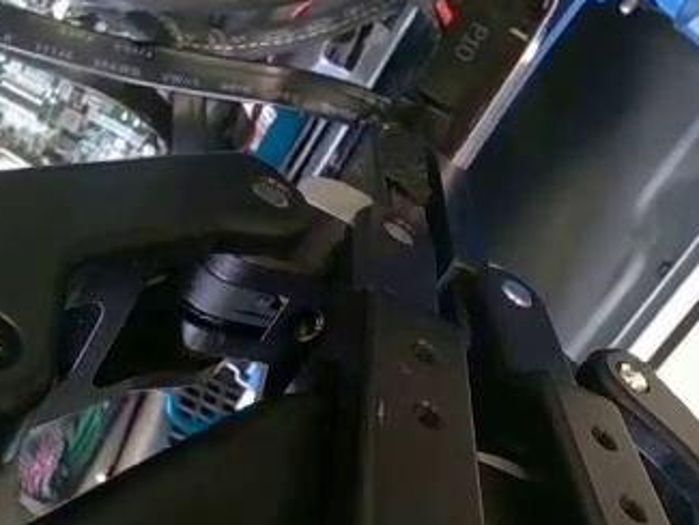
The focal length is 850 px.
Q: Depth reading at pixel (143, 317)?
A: 104 mm
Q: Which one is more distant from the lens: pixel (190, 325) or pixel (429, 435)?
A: pixel (190, 325)
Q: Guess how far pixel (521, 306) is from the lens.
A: 121 mm
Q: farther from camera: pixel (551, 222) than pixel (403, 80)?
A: yes
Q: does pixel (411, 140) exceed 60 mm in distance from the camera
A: yes
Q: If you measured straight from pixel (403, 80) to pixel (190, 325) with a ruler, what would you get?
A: 69 mm
